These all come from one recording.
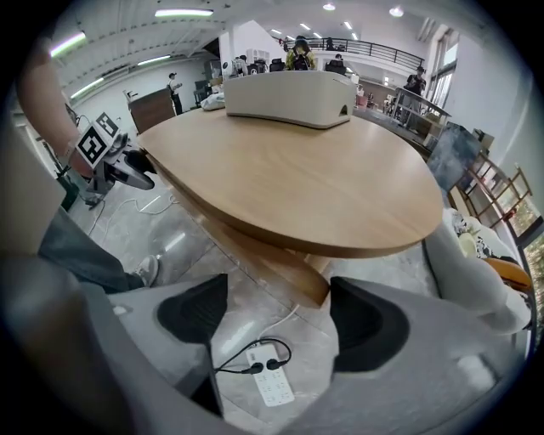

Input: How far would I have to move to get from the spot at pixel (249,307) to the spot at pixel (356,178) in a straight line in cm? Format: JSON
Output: {"value_cm": 48.1}
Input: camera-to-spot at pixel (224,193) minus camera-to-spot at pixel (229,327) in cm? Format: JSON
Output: {"value_cm": -25.1}
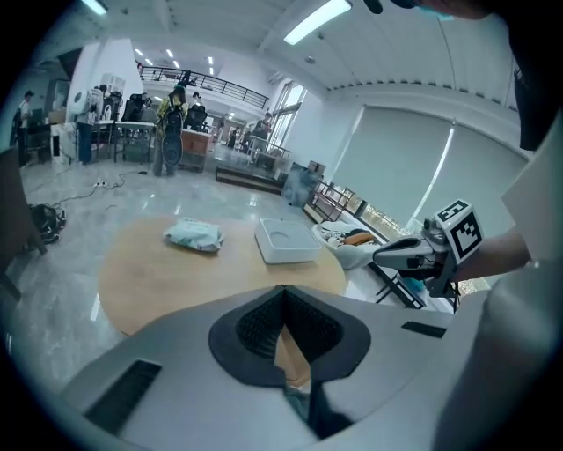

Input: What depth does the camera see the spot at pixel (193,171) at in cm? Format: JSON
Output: {"value_cm": 232.0}
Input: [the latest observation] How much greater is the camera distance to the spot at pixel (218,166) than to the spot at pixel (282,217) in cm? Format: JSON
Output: {"value_cm": 49.6}
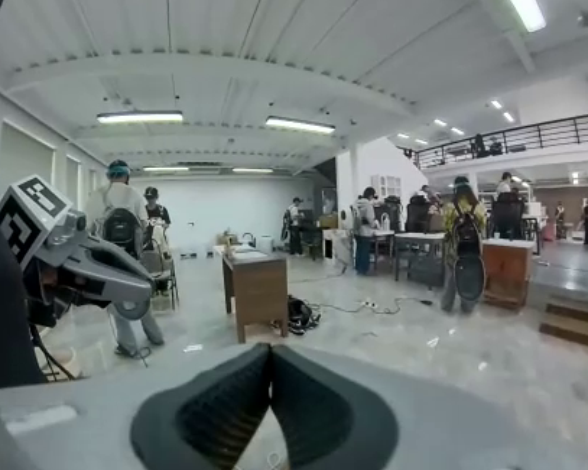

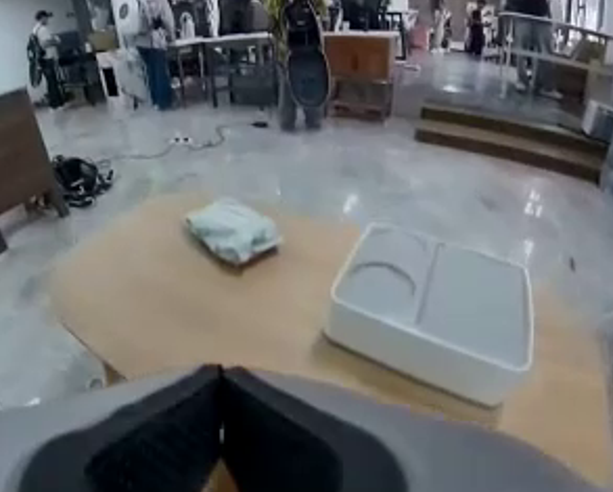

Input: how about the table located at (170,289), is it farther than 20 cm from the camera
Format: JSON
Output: {"value": true}
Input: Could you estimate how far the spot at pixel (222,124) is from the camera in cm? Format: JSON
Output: {"value_cm": 274.9}
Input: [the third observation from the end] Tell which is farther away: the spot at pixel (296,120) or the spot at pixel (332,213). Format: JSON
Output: {"value": "spot at pixel (296,120)"}
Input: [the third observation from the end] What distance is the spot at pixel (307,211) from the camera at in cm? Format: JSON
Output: {"value_cm": 259.7}
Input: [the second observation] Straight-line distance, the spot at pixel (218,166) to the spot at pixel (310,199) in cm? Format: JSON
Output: {"value_cm": 211.4}
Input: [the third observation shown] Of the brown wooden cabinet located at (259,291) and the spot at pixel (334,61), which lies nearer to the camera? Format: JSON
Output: {"value": "brown wooden cabinet located at (259,291)"}
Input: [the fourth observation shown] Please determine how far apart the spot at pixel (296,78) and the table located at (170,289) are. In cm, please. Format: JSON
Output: {"value_cm": 214.7}
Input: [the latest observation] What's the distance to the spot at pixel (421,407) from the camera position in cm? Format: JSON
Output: {"value_cm": 39.4}
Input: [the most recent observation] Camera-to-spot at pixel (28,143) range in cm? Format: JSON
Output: {"value_cm": 109.1}
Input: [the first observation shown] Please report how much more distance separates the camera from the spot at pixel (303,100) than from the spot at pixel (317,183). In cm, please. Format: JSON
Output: {"value_cm": 6.3}
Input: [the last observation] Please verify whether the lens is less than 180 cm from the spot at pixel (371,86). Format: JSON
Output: {"value": false}
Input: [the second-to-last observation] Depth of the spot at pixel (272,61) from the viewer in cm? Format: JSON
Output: {"value_cm": 202.4}
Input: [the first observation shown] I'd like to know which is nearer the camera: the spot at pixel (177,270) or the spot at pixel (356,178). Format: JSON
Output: {"value": "spot at pixel (356,178)"}
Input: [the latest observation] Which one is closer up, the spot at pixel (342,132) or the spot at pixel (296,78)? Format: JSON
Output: {"value": "spot at pixel (296,78)"}
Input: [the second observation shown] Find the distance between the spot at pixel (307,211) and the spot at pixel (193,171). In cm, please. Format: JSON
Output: {"value_cm": 247.5}
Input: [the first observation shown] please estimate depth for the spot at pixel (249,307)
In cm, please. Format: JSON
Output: {"value_cm": 38.1}
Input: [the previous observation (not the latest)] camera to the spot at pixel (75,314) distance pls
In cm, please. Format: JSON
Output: {"value_cm": 183.1}
